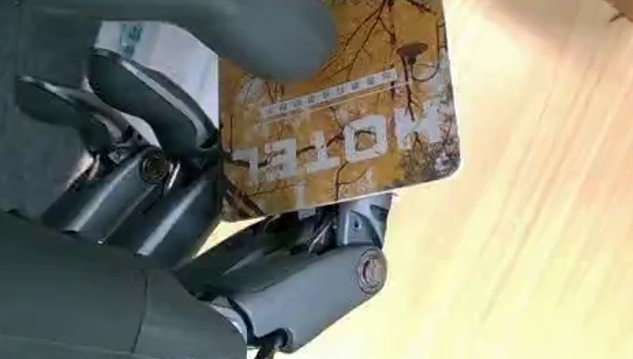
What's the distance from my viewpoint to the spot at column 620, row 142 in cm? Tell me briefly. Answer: Estimated at 32.0 centimetres.
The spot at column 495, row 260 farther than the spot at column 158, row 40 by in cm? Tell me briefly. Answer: Approximately 8.9 centimetres.
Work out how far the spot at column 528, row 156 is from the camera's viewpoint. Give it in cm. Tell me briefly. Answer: Roughly 29.7 centimetres.
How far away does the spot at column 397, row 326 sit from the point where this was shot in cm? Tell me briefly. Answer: Estimated at 28.9 centimetres.
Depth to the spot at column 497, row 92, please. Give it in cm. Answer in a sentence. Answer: It's roughly 28.1 centimetres from the lens.
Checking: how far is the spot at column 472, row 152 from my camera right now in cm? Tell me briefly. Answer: Estimated at 28.3 centimetres.
